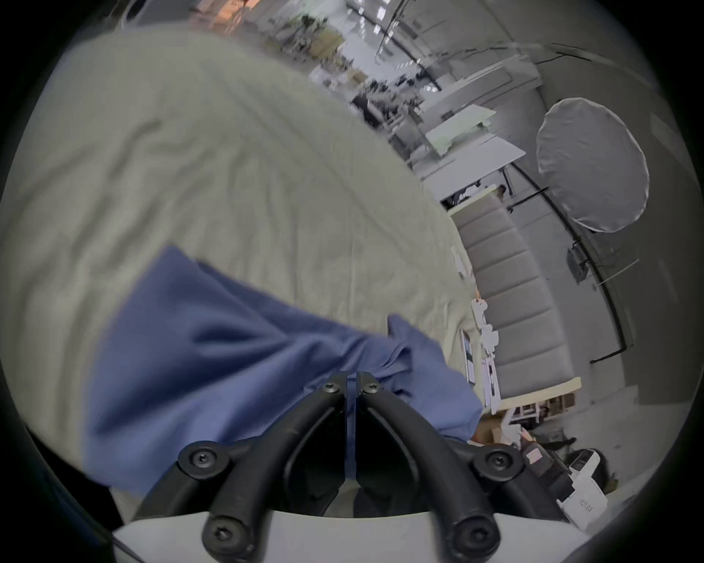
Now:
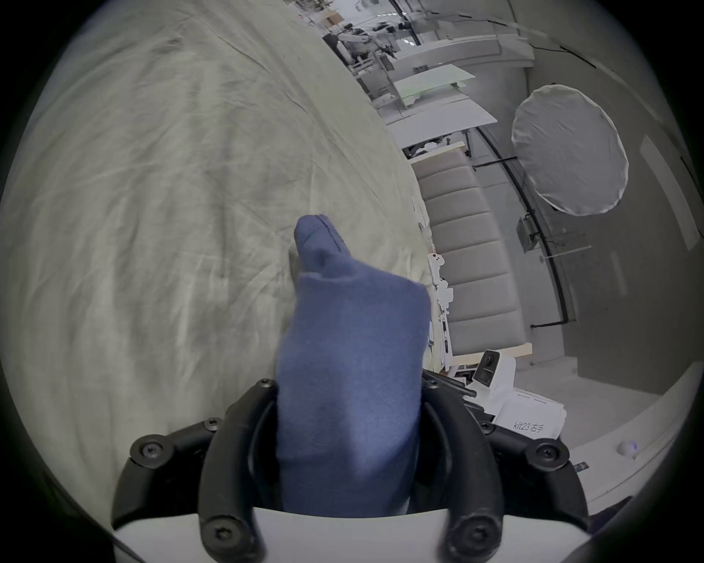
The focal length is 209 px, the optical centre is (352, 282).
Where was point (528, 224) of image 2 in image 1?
[577, 253]
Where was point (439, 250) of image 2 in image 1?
[483, 295]
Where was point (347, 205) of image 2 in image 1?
[382, 265]
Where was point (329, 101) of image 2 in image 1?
[363, 177]
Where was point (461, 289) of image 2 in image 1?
[508, 330]
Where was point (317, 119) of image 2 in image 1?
[354, 198]
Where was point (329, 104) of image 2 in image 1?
[363, 180]
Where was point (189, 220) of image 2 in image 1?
[278, 280]
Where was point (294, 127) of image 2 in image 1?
[337, 210]
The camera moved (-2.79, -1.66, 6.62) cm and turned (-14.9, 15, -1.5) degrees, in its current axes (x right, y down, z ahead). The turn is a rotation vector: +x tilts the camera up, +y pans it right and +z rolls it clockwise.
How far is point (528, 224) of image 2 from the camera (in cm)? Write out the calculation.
Match in image 1: (577, 253)
Lens distortion: too large to triangulate
Depth by eye: about 498.1 cm
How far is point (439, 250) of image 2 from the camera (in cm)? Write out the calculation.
Match in image 1: (483, 295)
Lens distortion: too large to triangulate
Depth by eye: about 93.4 cm
